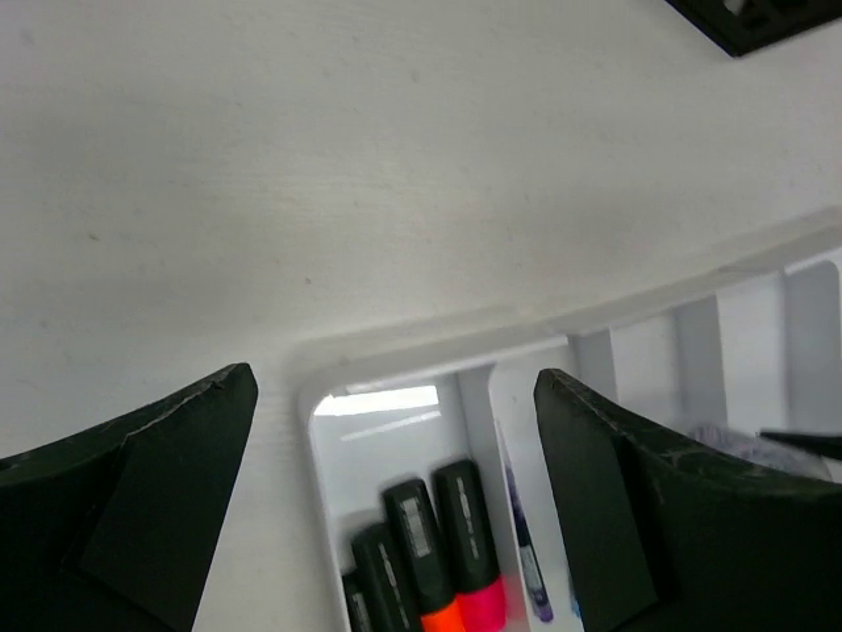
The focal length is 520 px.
Determine whether the orange highlighter located at column 408, row 503 is within 30 centimeters of the end-effector fingertips. Answer yes or no.

Yes

How far is it, along the gripper's heading, from the fingertips to the pink highlighter located at column 463, row 514, in cm?

Around 1.6 centimeters forward.

Which way, and how far, should the hand shift sideways to be centered on the pink highlighter located at column 463, row 514, in cm?

About 3.4 centimeters right.

